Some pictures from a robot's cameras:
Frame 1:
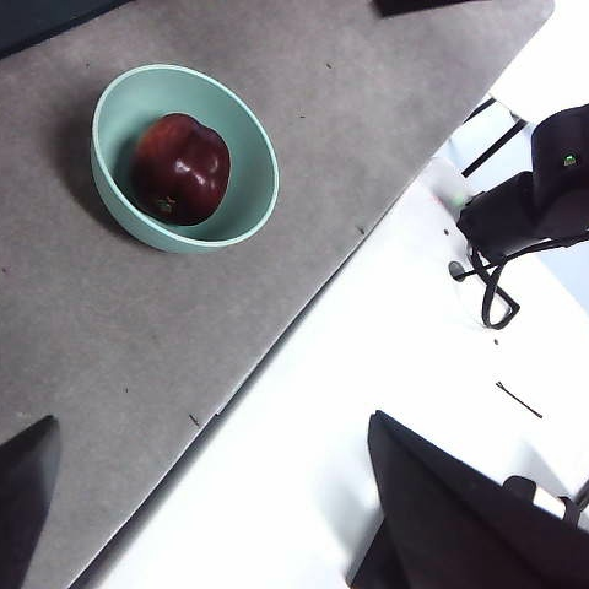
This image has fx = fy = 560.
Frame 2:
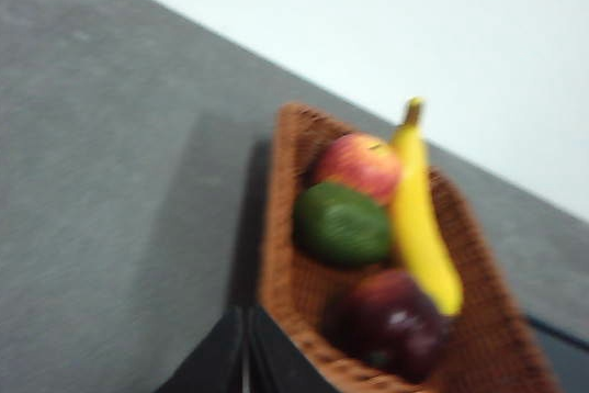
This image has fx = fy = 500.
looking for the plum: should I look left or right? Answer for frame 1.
left
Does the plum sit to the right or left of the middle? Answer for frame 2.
right
